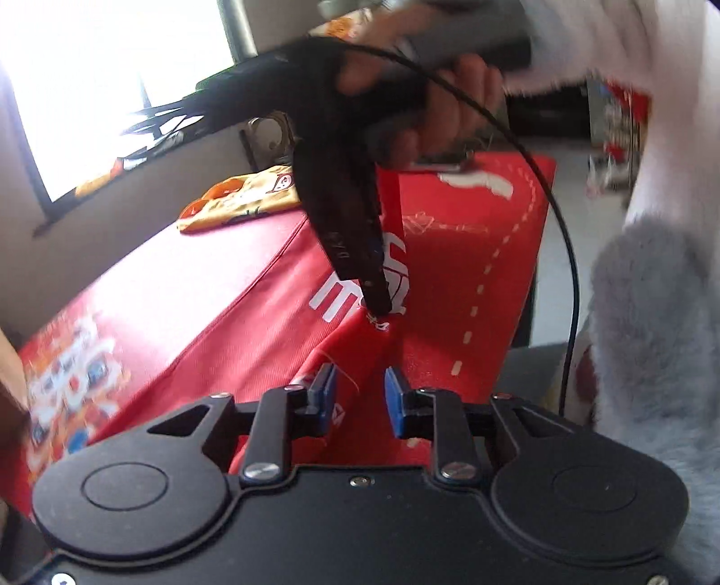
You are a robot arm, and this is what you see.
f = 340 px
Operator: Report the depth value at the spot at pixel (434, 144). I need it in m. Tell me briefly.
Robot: The camera sees the spot at pixel (434, 144) at a depth of 0.156 m.
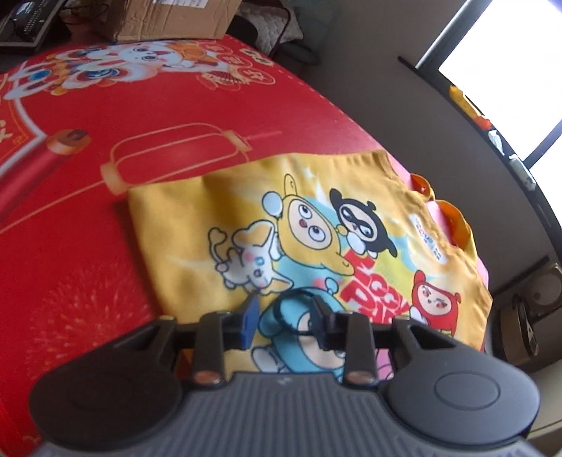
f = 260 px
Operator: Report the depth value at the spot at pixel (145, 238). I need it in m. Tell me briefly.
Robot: The camera sees the spot at pixel (145, 238) at a depth of 0.155 m.
